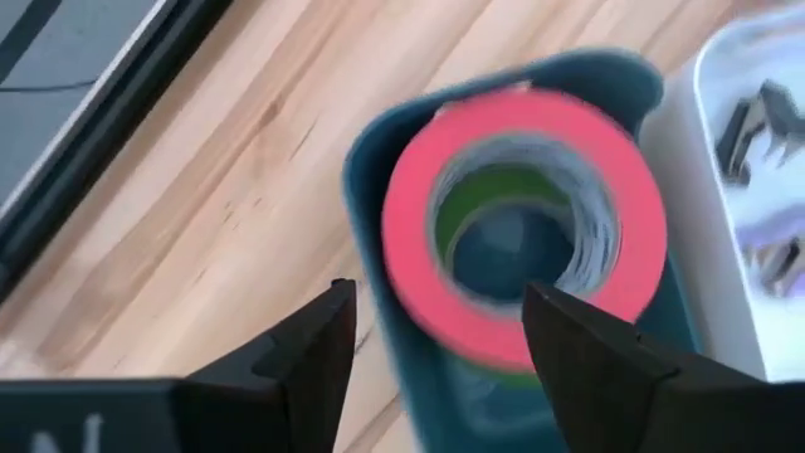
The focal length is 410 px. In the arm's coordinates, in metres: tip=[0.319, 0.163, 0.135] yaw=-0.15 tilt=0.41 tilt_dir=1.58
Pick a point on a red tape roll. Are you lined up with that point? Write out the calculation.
Red tape roll: at (479, 334)
Going straight down, the gripper lands at: (440, 284)
Offset right in the picture: about 0.016 m
Offset up in the picture: about -0.021 m
Picture right, in the arm's axes = (cos(yaw), sin(yaw)) = (cos(-0.15), sin(-0.15)) = (0.989, -0.149)
Picture up, in the arm's axes = (-sin(yaw), cos(yaw)) = (0.149, 0.989)
Move = offset right * picture right + offset up * picture up = 0.016 * (0.989, -0.149) + (-0.021) * (0.149, 0.989) = (0.013, -0.023) m
Target = tip + move = (0.319, 0.163) + (0.013, -0.023) = (0.332, 0.140) m
Distance to move = sqrt(0.013^2 + (-0.023)^2) = 0.026 m
Lined up (within 0.02 m)? 0.026 >= 0.02, so no
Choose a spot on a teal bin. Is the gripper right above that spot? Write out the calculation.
Teal bin: at (476, 414)
Going straight down, the gripper lands at: (440, 284)
Offset right in the picture: about 0.022 m
Offset up in the picture: about -0.085 m
Picture right, in the arm's axes = (cos(yaw), sin(yaw)) = (cos(-0.15), sin(-0.15)) = (0.989, -0.149)
Picture up, in the arm's axes = (-sin(yaw), cos(yaw)) = (0.149, 0.989)
Move = offset right * picture right + offset up * picture up = 0.022 * (0.989, -0.149) + (-0.085) * (0.149, 0.989) = (0.009, -0.087) m
Target = tip + move = (0.319, 0.163) + (0.009, -0.087) = (0.328, 0.076) m
Distance to move = sqrt(0.009^2 + (-0.087)^2) = 0.087 m
Lined up (within 0.02 m)? 0.087 >= 0.02, so no
